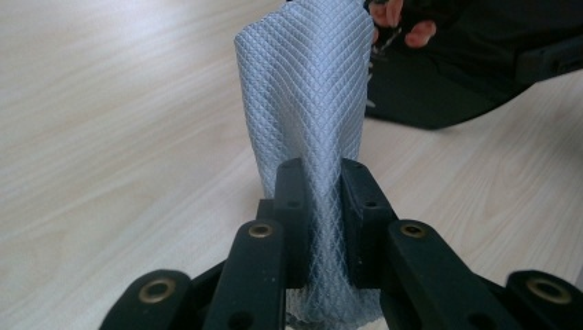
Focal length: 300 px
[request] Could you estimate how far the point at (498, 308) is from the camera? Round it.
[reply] The range from the camera to the point at (498, 308) is 5 cm.
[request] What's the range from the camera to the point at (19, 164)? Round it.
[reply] The distance from the camera to the point at (19, 164) is 19 cm.
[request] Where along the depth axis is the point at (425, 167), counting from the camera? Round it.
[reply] Along the camera's viewing axis, the point at (425, 167) is 24 cm out.
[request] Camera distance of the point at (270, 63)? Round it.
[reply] The point at (270, 63) appears at a camera distance of 11 cm.
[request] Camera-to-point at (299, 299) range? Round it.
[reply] The distance from the camera to the point at (299, 299) comes out to 8 cm.
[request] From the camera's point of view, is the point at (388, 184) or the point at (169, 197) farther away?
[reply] Of the two, the point at (169, 197) and the point at (388, 184), the farther is the point at (388, 184).
